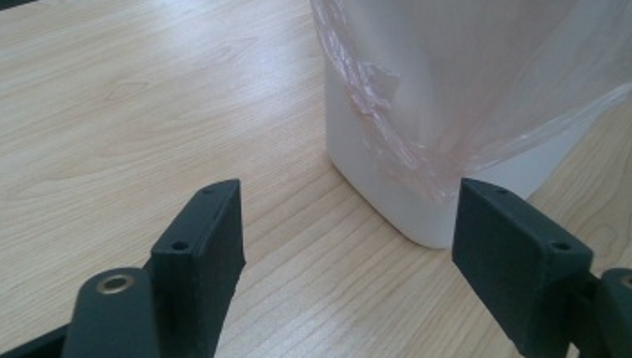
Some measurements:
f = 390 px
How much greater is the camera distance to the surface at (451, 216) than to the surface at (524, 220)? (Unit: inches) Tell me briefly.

by 3.9 inches

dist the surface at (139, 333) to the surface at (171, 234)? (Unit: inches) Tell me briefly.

0.9 inches or so.

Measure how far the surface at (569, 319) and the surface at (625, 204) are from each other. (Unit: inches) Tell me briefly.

~7.9 inches

